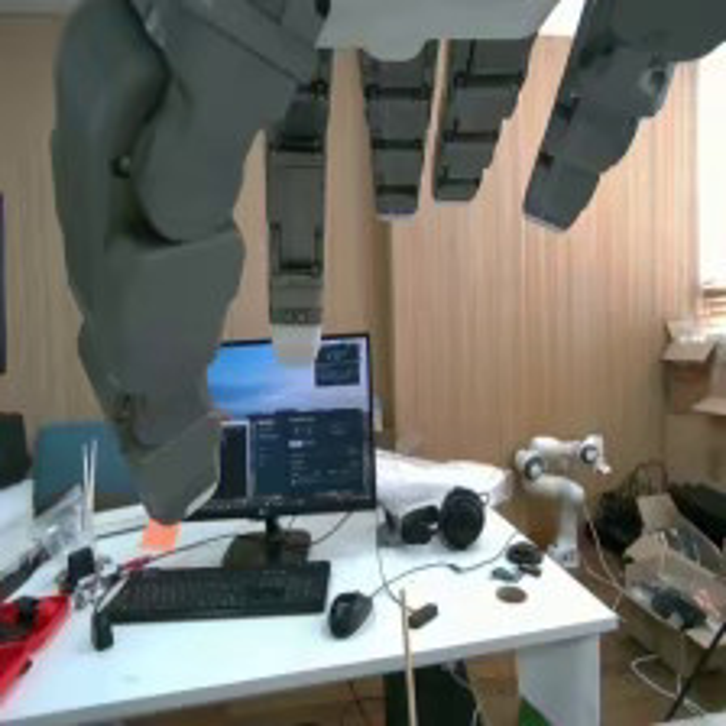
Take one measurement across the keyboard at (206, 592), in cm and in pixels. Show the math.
True span: about 43.0 cm
Edge pixels: (114, 596), (324, 588)
Span in the image = sqrt((324 - 114)^2 + (596 - 588)^2) = 210 px
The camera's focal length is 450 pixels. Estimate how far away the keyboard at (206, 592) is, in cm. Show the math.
Depth = focal length * true span / span in the image = 450 * 43.0 / 210 = 92.1 cm
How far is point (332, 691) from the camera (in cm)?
170.1
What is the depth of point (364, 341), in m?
1.087
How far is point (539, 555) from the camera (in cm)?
97.9
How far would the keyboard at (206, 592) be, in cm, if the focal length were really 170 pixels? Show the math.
Depth = focal length * true span / span in the image = 170 * 43.0 / 210 = 34.8 cm
